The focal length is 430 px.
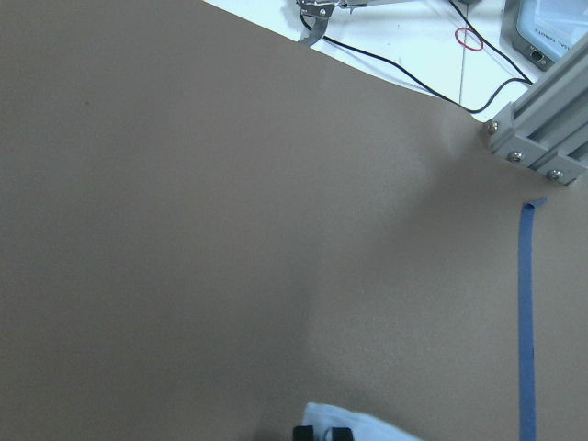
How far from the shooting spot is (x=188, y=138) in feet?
0.795

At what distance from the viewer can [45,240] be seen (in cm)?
19.6

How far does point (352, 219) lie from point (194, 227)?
0.295 feet

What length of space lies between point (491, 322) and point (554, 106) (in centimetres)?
14.0

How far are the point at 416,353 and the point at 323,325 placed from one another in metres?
0.051

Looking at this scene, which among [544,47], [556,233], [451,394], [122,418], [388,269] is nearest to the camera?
[122,418]

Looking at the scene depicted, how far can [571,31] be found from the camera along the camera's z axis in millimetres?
598

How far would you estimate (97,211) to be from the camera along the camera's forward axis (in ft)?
0.684

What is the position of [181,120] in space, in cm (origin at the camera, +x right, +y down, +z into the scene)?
(-6.5, -5.9, 24.6)

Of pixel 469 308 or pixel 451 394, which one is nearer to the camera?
pixel 451 394

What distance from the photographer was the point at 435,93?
48.9cm

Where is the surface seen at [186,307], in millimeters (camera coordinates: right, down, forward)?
(-50, 39, 200)

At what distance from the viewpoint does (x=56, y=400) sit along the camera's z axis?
0.555 ft

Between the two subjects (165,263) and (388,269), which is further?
(388,269)

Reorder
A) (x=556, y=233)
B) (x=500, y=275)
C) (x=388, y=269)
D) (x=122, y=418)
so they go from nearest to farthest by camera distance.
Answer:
(x=122, y=418)
(x=388, y=269)
(x=500, y=275)
(x=556, y=233)

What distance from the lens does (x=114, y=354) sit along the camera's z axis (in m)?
0.182

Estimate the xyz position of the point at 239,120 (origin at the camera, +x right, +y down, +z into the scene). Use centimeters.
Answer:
(-3.3, -6.2, 25.8)

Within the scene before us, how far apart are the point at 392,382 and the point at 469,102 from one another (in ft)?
1.302

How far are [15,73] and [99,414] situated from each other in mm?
183

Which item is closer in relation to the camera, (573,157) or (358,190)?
(358,190)

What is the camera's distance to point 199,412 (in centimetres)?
18.1

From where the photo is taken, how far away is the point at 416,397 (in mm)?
210

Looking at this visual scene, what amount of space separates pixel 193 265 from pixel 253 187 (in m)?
0.057
